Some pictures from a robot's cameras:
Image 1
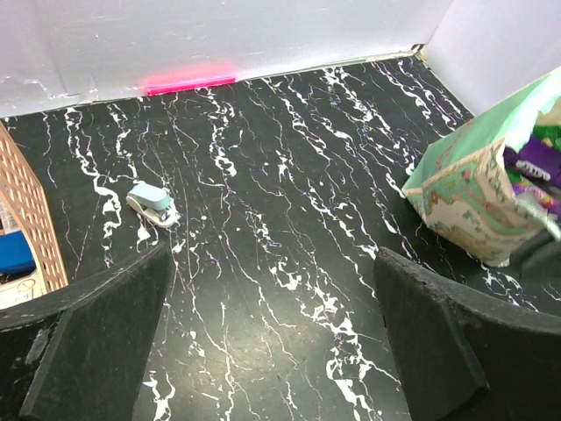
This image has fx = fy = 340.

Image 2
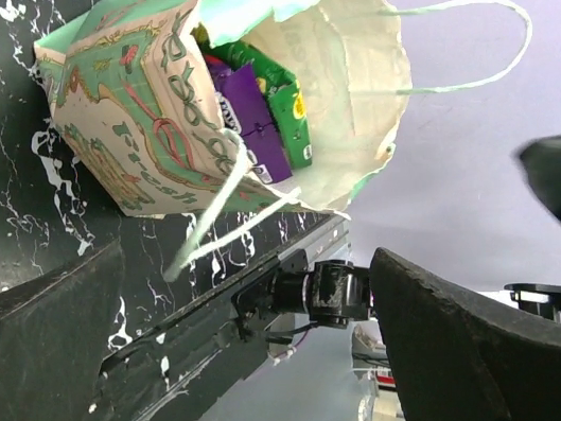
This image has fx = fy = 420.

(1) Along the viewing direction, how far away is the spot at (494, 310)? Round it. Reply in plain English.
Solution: 9 centimeters or so.
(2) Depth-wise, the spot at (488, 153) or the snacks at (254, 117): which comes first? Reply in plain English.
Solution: The snacks at (254, 117) is closer to the camera.
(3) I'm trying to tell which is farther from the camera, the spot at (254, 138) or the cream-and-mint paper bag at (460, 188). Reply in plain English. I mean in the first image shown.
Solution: That would be the spot at (254, 138).
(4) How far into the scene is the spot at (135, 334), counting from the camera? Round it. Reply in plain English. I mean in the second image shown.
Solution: Depth: 41 centimeters.
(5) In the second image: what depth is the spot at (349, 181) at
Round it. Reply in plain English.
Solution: 36 centimeters, roughly.
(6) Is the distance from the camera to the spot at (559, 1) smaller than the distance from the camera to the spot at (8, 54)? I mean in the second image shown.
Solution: no
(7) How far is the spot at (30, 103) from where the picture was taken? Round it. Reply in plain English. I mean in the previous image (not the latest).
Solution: 51 centimeters.
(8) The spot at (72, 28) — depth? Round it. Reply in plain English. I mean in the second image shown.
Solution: Maybe 35 centimeters.
